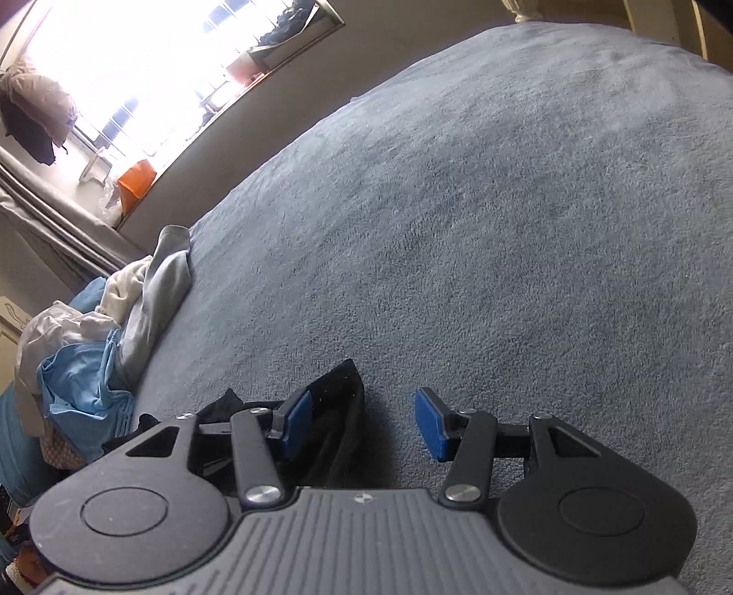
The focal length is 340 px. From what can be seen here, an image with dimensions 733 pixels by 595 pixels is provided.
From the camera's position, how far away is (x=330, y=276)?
28.4cm

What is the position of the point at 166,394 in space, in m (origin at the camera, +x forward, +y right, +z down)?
(0.360, -0.241, 0.096)

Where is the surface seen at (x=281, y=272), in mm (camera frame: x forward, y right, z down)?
(337, -84, -43)

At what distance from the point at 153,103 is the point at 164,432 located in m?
2.27

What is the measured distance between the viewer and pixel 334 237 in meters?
0.31

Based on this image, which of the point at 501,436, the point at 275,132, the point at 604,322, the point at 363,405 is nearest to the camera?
the point at 501,436

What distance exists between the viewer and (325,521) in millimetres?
50

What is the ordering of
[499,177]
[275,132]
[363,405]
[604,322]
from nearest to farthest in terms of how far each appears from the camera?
[604,322] < [363,405] < [499,177] < [275,132]

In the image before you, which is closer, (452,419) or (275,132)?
(452,419)

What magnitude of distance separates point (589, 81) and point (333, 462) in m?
0.40

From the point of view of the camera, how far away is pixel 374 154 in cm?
36.4

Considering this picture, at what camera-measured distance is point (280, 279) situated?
1.085 feet

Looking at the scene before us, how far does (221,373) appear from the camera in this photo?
0.31 meters

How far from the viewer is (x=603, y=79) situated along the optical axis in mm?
222

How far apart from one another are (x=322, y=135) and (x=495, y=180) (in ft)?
1.28

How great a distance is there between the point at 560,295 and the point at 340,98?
1.20m

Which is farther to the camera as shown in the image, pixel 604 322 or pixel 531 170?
pixel 531 170

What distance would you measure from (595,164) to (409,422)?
0.22 meters

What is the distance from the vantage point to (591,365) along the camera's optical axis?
0.14 meters

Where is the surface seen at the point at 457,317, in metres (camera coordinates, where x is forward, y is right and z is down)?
(0.194, 0.053, 0.001)

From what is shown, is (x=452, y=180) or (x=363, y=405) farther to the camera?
(x=452, y=180)

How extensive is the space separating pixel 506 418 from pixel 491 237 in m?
0.12

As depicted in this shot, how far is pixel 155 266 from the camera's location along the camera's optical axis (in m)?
0.56
